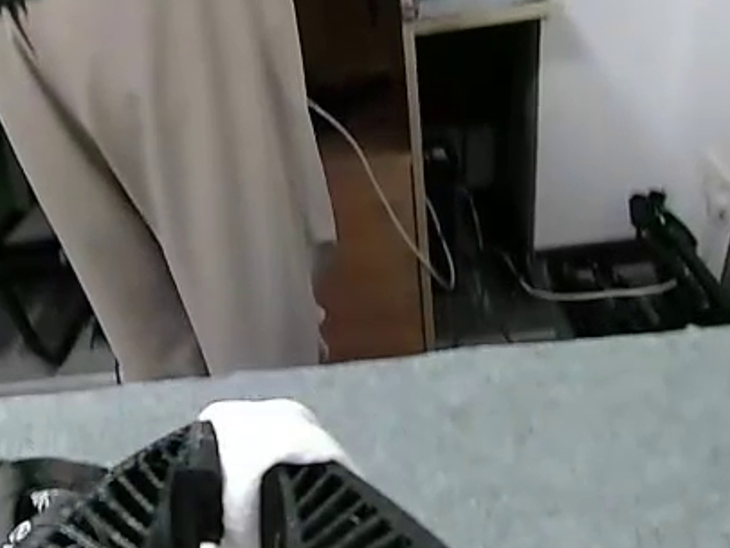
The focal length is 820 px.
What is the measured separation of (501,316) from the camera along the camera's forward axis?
71.24 inches

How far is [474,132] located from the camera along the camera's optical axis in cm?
184.8

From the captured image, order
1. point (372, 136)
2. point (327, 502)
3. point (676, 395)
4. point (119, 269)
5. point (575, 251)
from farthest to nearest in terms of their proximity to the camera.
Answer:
point (575, 251)
point (372, 136)
point (119, 269)
point (676, 395)
point (327, 502)

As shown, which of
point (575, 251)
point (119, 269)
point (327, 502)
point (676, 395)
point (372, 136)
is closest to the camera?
point (327, 502)

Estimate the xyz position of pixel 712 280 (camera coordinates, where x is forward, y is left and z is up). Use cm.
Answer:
(160.2, -63.1, -1.3)

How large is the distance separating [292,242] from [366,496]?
0.724m

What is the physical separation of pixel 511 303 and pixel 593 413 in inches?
51.02

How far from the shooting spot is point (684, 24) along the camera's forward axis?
1656 mm

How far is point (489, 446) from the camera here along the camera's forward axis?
0.551 meters

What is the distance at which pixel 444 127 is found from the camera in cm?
182.8

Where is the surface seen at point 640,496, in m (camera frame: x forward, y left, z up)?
(0.496, -0.158, -0.129)

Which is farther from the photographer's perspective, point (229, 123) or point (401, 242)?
point (401, 242)

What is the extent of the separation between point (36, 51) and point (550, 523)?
53.2cm

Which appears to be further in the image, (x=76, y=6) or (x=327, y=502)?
(x=76, y=6)

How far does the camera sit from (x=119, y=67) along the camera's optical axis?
2.188 feet

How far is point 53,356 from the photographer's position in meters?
1.828

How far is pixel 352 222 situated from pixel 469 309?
24.96 inches

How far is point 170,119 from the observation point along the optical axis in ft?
2.307

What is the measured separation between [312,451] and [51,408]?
1.991 feet

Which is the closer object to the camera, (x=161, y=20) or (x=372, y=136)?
(x=161, y=20)

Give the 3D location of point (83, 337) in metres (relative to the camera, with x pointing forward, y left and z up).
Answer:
(1.880, 0.665, -0.151)

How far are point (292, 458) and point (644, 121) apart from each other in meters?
1.762

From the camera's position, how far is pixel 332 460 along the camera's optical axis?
12.3 cm
